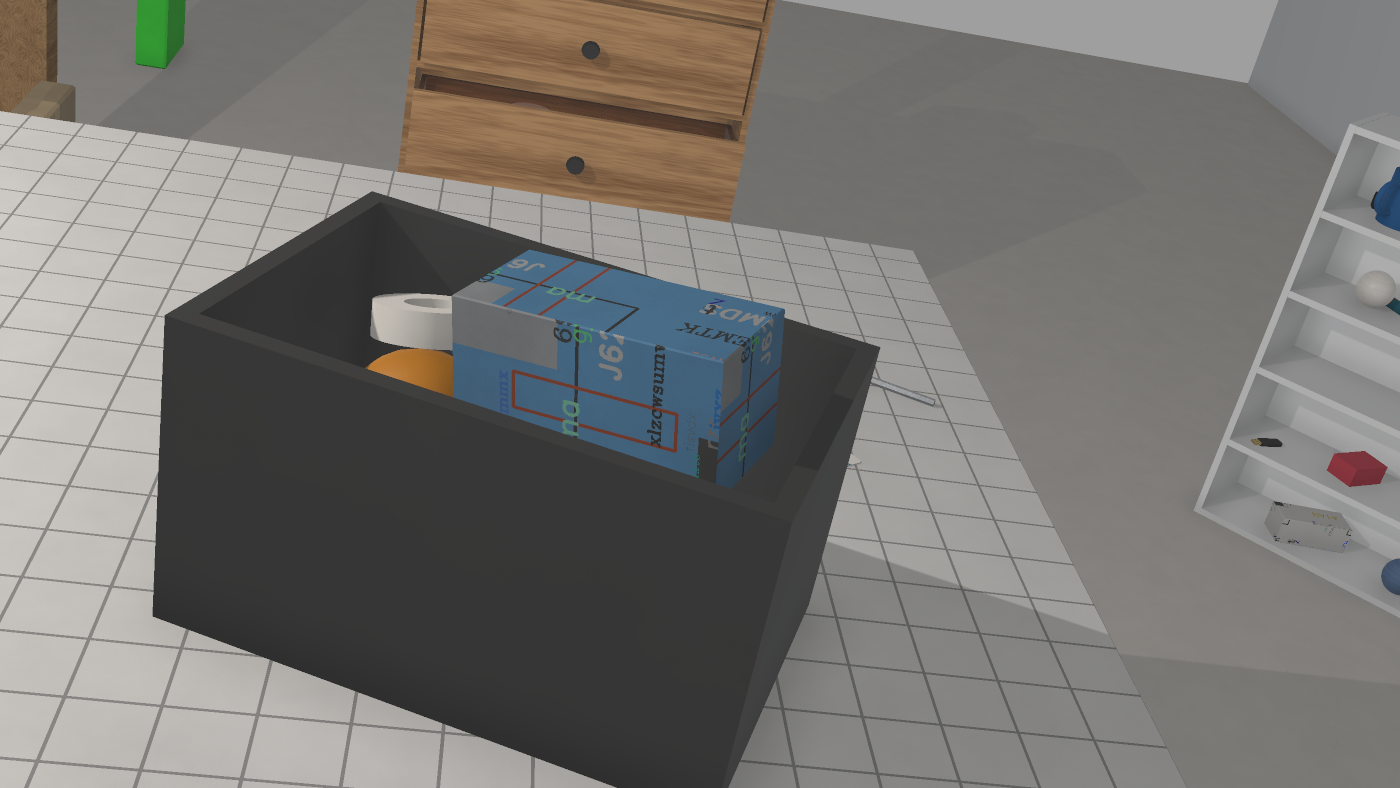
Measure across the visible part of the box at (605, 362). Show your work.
Actual size ≈ 15.9 cm
Endpoints: (452, 327), (776, 402)
Size in pixels = √((776 − 452)² + (402 − 327)²) = 333 px
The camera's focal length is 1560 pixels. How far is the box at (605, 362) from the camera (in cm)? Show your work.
Depth = focal length × actual size ÷ size in pixels = 1560 × 15.9 ÷ 333 = 74.5 cm
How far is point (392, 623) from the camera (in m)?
0.741
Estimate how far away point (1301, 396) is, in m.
2.549
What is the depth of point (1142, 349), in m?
3.123
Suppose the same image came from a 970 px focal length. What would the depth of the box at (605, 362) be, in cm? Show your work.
Depth = focal length × actual size ÷ size in pixels = 970 × 15.9 ÷ 333 = 46.3 cm
